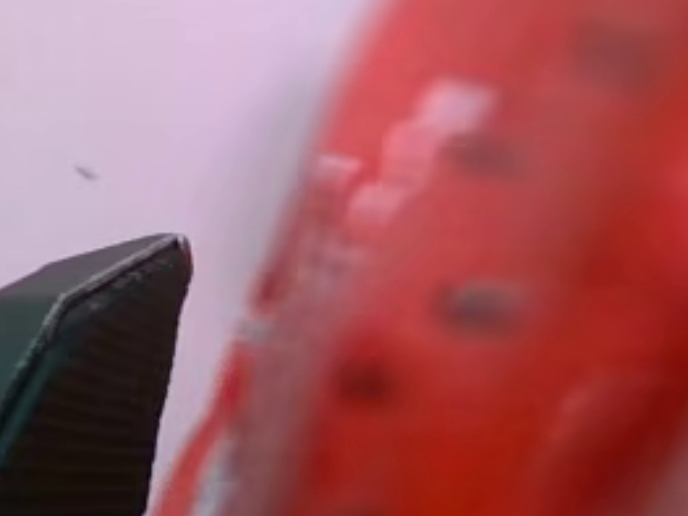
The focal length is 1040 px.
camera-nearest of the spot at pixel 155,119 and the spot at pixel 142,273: The spot at pixel 142,273
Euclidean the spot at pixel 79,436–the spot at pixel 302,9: 8.8 centimetres
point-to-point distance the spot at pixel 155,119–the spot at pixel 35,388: 8.1 centimetres
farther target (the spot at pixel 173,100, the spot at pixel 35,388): The spot at pixel 173,100
